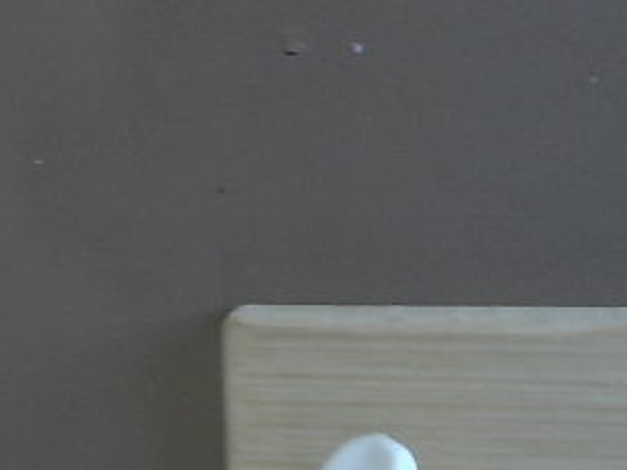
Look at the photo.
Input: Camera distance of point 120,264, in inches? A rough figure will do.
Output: 10 inches
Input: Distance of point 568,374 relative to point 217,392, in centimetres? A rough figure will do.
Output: 9 centimetres
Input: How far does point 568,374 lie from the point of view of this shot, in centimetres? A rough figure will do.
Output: 22 centimetres
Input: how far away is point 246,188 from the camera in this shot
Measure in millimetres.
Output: 241 millimetres
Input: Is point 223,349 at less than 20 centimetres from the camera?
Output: no
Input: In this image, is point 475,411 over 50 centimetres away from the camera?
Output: no
